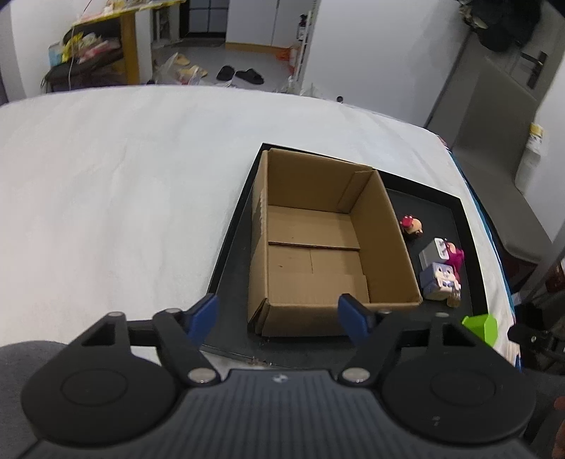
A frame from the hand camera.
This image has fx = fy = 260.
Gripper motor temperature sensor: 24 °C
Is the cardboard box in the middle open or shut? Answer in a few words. It is open.
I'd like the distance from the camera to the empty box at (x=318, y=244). 358 millimeters.
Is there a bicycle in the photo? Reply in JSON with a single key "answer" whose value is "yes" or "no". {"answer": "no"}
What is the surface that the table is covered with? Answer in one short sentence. The table is covered with a white sheet or cloth.
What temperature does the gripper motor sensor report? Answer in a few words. 24 °C
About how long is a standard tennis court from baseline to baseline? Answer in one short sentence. A standard tennis court is about 23.8 metres long.
